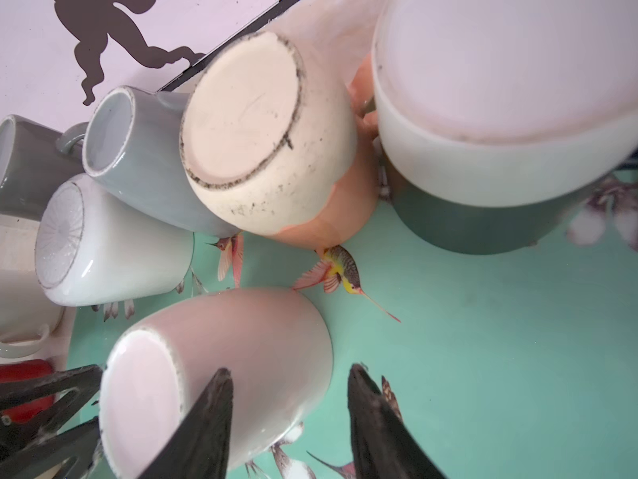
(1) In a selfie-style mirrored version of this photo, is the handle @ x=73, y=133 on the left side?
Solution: no
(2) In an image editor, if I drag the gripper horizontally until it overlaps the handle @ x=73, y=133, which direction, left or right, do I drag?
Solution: left
